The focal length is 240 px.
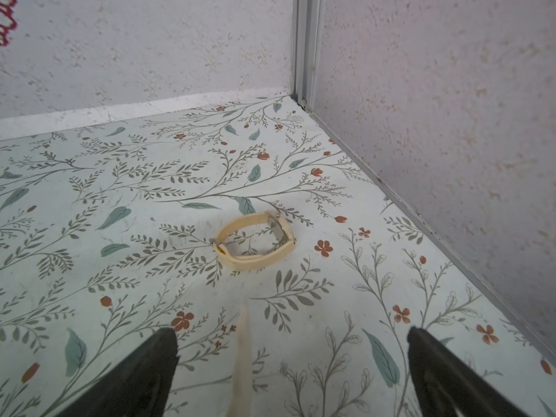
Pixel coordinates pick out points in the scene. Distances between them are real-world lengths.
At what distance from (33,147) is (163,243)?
0.257 meters

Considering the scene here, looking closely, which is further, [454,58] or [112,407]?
[454,58]

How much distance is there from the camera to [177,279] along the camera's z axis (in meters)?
0.207

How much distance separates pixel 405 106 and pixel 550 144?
5.68 inches

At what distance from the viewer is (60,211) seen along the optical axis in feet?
0.851

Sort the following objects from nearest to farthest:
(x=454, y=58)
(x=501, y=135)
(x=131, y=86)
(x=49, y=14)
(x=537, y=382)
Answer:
(x=537, y=382), (x=501, y=135), (x=454, y=58), (x=49, y=14), (x=131, y=86)

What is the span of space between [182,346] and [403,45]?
35.5 cm

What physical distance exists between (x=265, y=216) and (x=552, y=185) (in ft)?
0.776

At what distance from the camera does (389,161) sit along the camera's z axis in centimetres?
33.3

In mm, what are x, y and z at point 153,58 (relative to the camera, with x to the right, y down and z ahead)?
(-194, -220, 388)

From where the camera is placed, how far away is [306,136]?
34.9cm

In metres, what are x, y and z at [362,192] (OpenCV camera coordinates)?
(0.097, -0.018, 0.270)

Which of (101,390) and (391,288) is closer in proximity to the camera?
(101,390)

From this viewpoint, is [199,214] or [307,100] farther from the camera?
[307,100]

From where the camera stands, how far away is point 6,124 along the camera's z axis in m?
0.373

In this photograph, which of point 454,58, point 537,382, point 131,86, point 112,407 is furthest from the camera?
point 131,86

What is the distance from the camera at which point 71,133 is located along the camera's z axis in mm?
355

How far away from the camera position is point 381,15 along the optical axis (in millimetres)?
287

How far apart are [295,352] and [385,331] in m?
0.069

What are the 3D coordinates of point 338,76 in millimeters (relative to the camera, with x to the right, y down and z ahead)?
(102, -206, 391)

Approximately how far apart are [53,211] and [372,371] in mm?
322

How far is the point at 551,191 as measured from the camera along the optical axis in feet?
0.588

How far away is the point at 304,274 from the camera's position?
20.7cm
